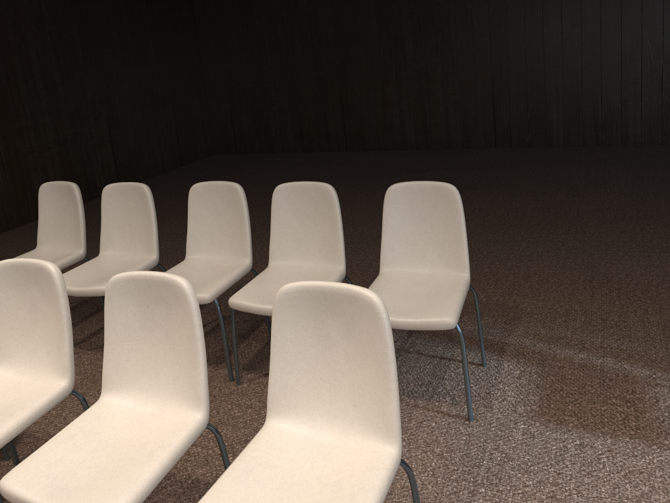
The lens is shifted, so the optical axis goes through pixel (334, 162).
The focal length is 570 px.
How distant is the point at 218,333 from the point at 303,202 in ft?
3.31

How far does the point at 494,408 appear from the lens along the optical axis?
7.98 ft

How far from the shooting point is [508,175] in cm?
615

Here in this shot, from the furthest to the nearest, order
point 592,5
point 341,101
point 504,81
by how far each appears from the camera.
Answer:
1. point 341,101
2. point 504,81
3. point 592,5

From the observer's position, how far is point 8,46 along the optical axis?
611 cm

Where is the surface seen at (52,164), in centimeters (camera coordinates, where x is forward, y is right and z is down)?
(659, -324, 1)

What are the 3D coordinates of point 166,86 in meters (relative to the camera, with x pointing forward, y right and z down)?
(8.37, -2.46, -1.12)

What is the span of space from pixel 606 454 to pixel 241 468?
1390 mm

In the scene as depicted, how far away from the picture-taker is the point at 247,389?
2761 mm

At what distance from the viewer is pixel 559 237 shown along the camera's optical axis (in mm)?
4262

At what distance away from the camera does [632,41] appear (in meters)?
6.68

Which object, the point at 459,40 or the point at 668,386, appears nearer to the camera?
the point at 668,386

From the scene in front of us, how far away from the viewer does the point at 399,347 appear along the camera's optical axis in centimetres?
299

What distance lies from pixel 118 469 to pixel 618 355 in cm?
224

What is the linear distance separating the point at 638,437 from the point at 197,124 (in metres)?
7.78

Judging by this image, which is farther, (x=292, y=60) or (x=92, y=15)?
(x=292, y=60)

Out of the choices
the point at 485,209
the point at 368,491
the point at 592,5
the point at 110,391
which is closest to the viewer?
the point at 368,491

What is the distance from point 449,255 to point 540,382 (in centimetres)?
68

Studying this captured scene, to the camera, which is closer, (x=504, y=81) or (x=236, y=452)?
(x=236, y=452)

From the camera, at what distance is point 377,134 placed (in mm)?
8210

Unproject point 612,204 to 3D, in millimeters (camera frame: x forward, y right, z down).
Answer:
(4862, 2355, 354)

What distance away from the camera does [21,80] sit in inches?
246

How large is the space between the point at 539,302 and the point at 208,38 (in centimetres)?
703
